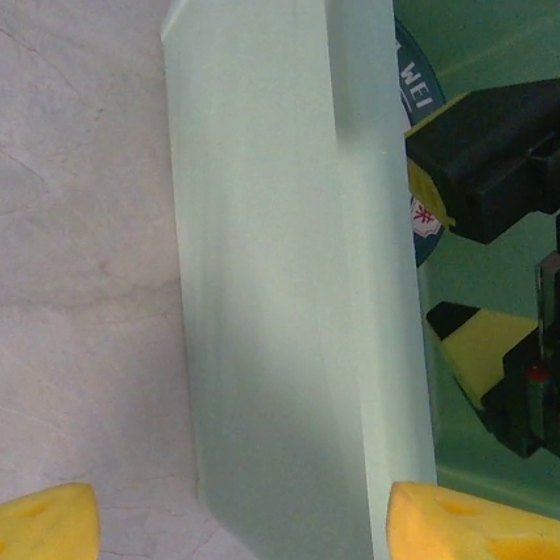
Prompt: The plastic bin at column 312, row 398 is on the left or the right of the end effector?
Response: The plastic bin at column 312, row 398? right.

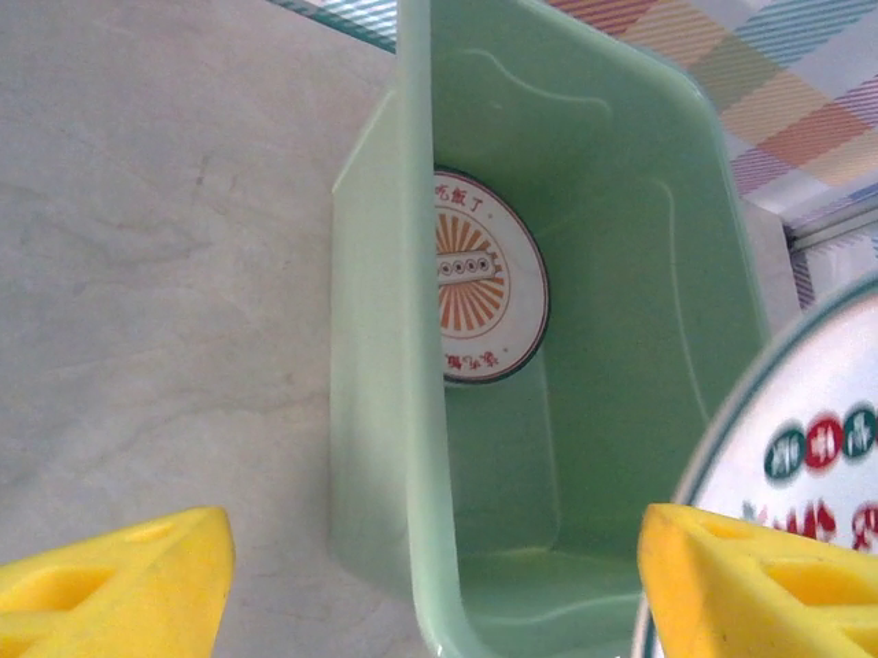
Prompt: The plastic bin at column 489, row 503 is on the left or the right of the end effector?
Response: The plastic bin? right.

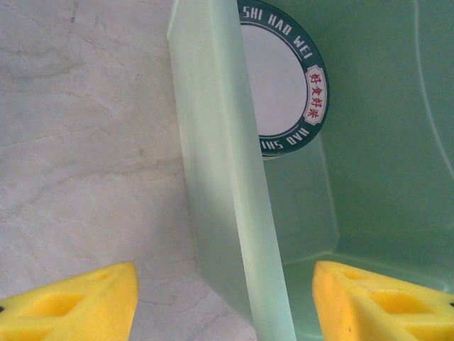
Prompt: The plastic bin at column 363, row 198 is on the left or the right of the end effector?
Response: The plastic bin? right.

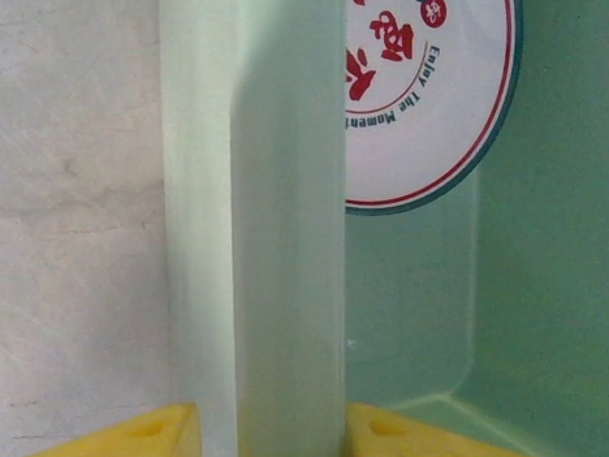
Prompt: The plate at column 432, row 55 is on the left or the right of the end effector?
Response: The plate? right.

